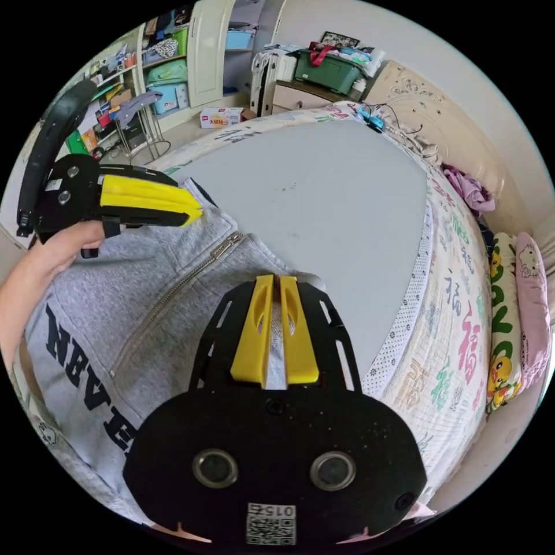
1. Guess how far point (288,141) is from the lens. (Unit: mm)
I'd estimate 330mm.
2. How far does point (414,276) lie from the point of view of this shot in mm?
About 262mm from the camera.
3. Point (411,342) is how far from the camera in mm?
Roughly 220mm.
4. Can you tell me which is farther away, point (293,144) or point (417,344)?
Point (293,144).
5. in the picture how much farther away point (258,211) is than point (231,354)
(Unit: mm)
Roughly 173mm farther from the camera.
